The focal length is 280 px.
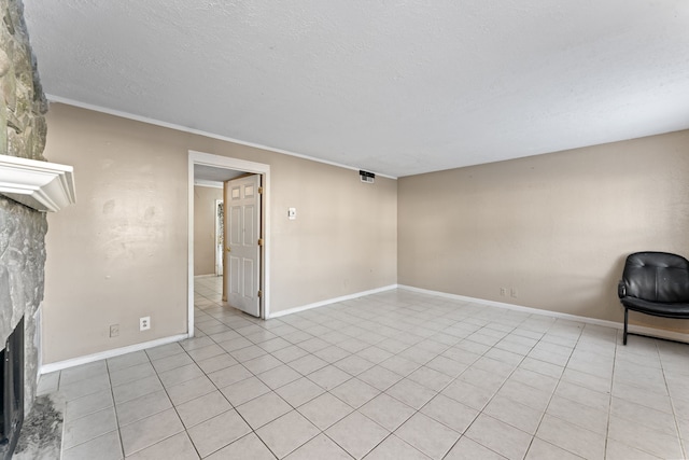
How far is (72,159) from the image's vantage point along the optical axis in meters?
2.50

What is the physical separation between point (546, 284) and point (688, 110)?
247cm

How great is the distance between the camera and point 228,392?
85.3 inches

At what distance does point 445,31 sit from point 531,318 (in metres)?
4.02

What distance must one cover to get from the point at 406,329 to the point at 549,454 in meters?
2.01

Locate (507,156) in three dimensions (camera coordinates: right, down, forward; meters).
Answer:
(2.53, -1.14, 4.30)

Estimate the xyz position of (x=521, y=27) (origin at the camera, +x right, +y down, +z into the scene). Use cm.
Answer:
(101, -115, 158)

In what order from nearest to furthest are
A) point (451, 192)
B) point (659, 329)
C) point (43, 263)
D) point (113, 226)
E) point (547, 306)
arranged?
point (43, 263)
point (113, 226)
point (659, 329)
point (547, 306)
point (451, 192)

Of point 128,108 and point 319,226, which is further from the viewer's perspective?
point 319,226

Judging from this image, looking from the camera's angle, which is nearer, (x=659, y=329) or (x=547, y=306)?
(x=659, y=329)

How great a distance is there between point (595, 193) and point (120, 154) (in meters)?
5.70

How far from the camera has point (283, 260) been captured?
13.5 feet

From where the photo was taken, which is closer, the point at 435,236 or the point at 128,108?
the point at 128,108

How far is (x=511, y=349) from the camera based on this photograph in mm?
2984

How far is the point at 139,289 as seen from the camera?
2.86m

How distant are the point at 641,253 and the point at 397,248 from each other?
361 centimetres

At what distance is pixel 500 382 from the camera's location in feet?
7.65

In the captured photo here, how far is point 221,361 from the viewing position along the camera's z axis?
268cm

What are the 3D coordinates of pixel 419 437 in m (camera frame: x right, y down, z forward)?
(0.46, 1.28, 1.71)

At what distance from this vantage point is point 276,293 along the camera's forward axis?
4035 millimetres

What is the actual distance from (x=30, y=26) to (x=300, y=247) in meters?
3.30

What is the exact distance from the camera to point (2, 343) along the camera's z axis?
41.5 inches

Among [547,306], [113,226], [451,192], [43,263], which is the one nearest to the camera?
[43,263]
